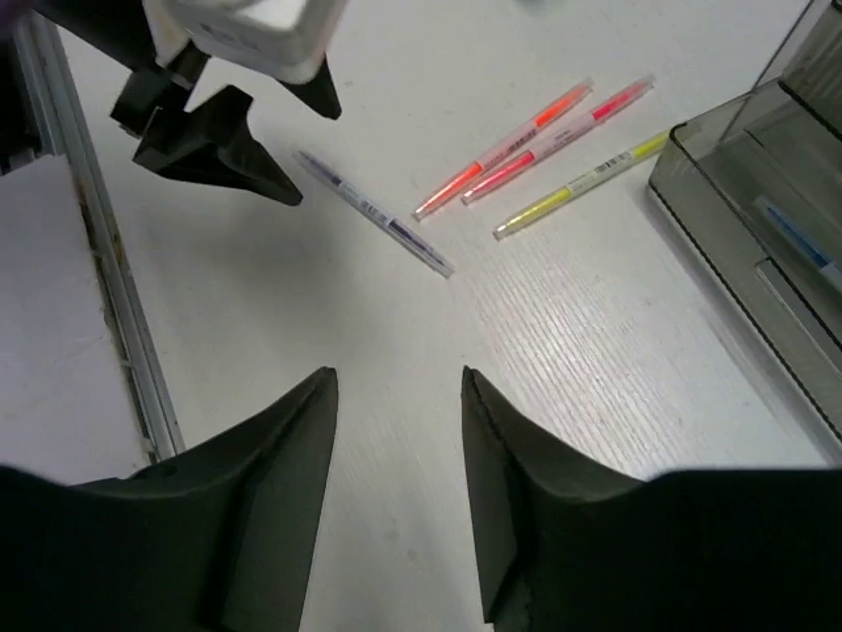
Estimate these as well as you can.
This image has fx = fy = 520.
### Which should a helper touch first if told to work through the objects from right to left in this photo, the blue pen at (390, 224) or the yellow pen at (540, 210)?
The yellow pen

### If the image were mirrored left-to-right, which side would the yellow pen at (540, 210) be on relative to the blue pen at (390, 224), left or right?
Left

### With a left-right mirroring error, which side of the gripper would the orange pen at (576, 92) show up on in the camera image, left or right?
Left

